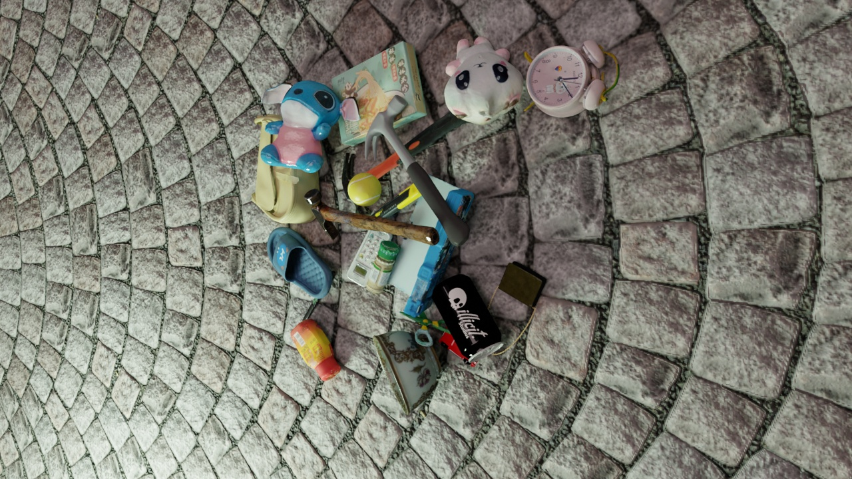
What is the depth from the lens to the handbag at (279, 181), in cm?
132.4
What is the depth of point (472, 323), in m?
1.066
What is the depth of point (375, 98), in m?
1.181
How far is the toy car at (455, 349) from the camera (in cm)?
115.4
